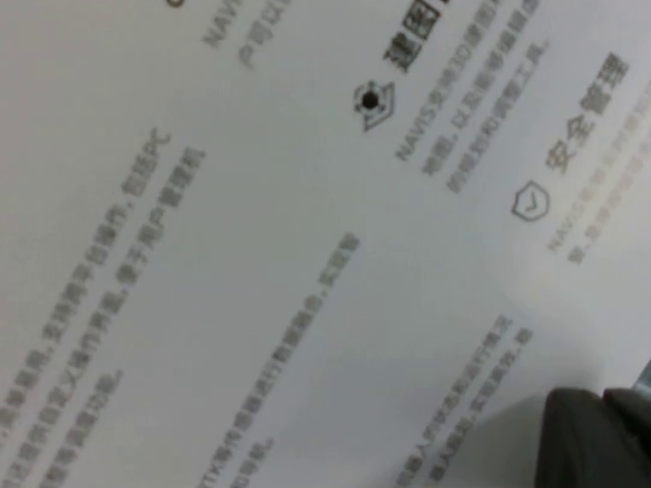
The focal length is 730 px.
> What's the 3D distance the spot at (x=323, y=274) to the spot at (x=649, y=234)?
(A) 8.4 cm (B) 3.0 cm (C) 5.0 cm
C
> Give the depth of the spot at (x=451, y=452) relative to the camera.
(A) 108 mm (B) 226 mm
A
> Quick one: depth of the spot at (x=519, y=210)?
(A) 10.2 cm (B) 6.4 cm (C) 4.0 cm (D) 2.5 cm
A
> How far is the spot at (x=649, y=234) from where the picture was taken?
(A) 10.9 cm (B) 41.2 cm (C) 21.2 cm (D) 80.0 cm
A
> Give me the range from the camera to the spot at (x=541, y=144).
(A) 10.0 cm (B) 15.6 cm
A
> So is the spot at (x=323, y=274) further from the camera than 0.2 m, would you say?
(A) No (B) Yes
A
